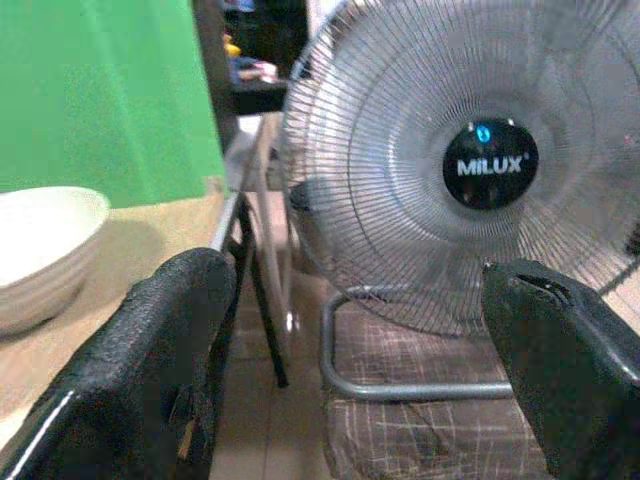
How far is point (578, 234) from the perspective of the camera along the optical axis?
0.363 metres

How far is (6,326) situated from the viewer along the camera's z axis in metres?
0.291

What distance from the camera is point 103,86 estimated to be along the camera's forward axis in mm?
383

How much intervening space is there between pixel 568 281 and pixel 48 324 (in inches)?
14.06

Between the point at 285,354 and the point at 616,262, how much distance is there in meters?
0.784

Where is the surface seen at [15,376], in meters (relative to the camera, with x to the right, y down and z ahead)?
(-0.212, 0.095, 0.278)

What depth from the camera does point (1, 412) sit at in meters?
0.256

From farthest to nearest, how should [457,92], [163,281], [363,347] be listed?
[363,347], [457,92], [163,281]

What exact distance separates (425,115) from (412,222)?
0.329ft

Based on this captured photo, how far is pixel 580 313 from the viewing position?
7.0 cm

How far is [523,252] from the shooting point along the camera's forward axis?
0.381m

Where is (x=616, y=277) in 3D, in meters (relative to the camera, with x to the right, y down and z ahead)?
(0.260, 0.034, 0.359)

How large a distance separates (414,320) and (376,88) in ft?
0.760

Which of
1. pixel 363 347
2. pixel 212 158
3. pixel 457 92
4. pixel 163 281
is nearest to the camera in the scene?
pixel 163 281

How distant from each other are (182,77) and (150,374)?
1.270 feet

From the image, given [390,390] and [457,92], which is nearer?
[457,92]

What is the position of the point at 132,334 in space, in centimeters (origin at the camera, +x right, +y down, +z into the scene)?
(-3.0, 1.5, 6.3)

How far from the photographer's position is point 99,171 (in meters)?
0.423

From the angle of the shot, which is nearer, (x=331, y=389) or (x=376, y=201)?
(x=376, y=201)

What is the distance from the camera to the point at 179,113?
1.337 ft

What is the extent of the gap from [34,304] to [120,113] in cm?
20.3

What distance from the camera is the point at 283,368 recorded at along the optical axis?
98.2 centimetres

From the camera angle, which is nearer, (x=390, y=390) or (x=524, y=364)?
(x=524, y=364)
